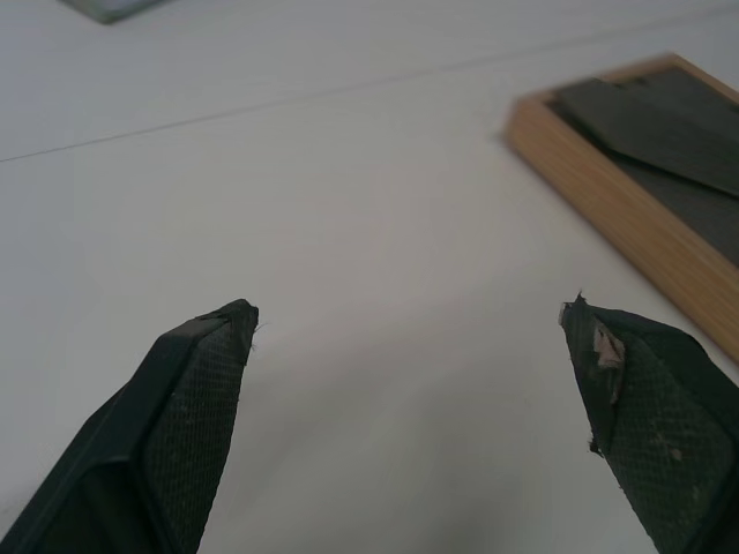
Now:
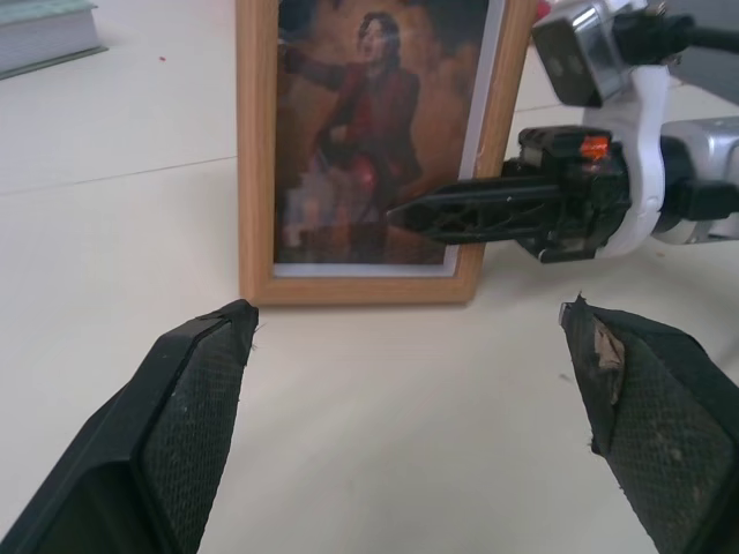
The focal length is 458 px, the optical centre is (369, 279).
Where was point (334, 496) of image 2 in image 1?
hidden
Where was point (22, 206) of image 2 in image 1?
[241, 117]
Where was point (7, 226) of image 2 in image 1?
[238, 139]
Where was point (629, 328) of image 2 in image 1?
on the gripper
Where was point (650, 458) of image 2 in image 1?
on the gripper
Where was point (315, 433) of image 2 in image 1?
hidden
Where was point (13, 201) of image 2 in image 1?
[230, 113]
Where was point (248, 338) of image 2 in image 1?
on the gripper
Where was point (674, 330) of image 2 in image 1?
on the gripper
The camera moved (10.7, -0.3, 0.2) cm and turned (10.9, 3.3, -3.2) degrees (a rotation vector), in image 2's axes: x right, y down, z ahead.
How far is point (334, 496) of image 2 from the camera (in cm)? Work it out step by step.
Same point in image 1: hidden, so can't triangulate
Depth by eye ≈ 16.2 cm
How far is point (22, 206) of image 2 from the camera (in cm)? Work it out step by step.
Same point in image 1: (241, 117)
Lens distortion: too large to triangulate
Depth by eye ≈ 23.7 cm
